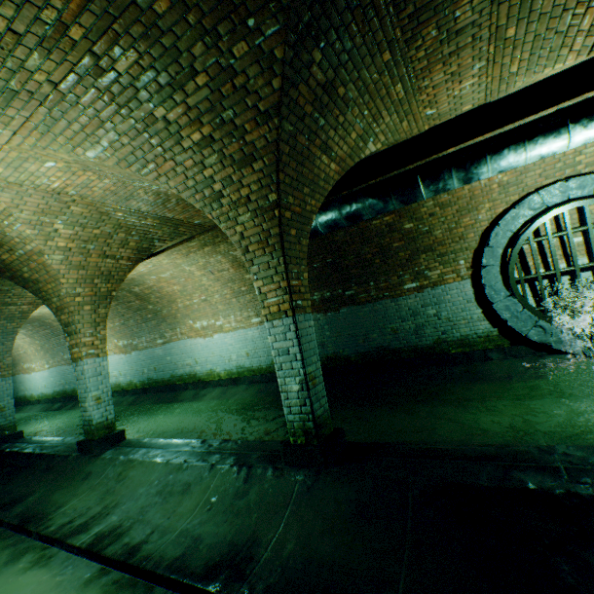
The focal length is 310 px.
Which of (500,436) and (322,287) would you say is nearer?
(500,436)

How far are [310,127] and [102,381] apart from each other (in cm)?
633

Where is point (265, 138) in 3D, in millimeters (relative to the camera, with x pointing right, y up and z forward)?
(-333, 1660, 3255)

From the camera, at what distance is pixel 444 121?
16.2 ft

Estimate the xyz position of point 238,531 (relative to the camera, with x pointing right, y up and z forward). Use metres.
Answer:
(-0.62, -2.45, 3.29)

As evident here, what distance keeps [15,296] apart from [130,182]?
687 centimetres

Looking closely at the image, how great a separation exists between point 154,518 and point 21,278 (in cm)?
539

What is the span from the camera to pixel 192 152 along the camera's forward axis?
11.6ft

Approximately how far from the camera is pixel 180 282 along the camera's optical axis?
1095 cm

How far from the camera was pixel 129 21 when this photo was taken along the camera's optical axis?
249 centimetres

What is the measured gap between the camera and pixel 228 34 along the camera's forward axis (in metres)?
2.59

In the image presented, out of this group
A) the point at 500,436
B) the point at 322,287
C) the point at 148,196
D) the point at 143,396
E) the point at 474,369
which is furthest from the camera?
the point at 143,396

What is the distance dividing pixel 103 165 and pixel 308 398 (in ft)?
13.0

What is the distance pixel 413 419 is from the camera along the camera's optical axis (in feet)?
19.0

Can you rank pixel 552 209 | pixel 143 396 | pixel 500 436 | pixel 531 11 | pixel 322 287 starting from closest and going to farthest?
pixel 531 11 < pixel 500 436 < pixel 552 209 < pixel 322 287 < pixel 143 396

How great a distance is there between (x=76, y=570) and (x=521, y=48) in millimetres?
7759

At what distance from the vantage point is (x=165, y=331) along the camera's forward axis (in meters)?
12.6

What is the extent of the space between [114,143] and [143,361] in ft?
38.4

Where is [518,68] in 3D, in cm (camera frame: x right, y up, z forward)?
(280, 288, 390)

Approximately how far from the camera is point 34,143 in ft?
11.7

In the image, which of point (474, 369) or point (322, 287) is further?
point (322, 287)

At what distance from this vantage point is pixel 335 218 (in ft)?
20.0
